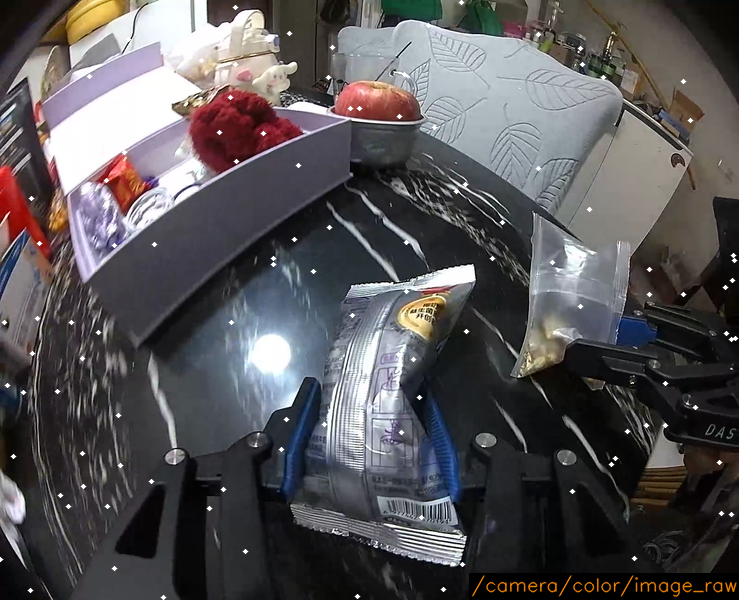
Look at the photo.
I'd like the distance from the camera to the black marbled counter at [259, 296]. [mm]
157 millimetres
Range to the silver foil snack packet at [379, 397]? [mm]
80 millimetres
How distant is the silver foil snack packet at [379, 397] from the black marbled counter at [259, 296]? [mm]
107 millimetres
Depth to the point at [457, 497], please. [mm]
61 millimetres
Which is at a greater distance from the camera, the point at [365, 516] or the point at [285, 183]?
the point at [285, 183]
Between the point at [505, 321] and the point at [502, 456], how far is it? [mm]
109 millimetres
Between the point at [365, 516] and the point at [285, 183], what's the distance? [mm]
193 millimetres
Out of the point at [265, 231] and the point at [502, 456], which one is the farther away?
the point at [265, 231]
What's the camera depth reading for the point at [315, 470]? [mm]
78 millimetres
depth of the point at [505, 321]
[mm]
159 millimetres
